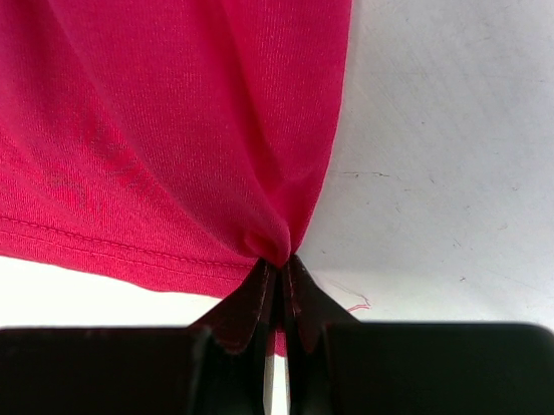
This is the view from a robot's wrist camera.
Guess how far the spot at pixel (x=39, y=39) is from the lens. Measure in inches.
3.8 inches.

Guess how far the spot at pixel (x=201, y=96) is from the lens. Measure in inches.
4.0 inches.

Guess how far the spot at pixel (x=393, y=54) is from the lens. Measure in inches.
3.5 inches.

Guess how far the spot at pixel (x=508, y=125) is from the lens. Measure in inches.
3.9 inches.

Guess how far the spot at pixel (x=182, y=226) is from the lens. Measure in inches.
5.4 inches.

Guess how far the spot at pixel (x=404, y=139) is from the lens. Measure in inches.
4.1 inches.

